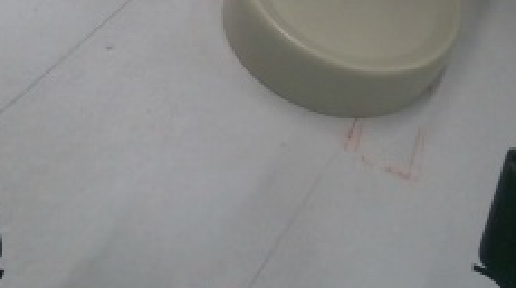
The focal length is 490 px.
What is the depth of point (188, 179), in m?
0.149
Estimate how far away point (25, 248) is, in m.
0.133
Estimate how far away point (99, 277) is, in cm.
13.2
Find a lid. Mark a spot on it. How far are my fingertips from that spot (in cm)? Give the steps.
Where the fingertips would meet: pixel (231, 186), depth: about 10.8 cm
Lid: pixel (345, 25), depth: about 16.0 cm
Forward = object depth - fingertip depth = 16.0 - 10.8 = 5.2 cm
Right of the fingertips: about 4.0 cm
Down from the fingertips: about -5.6 cm
Straight-line distance = sqrt(forward^2 + right^2 + down^2) = sqrt(5.2^2 + 4.0^2 + (-5.6)^2) = 8.6 cm
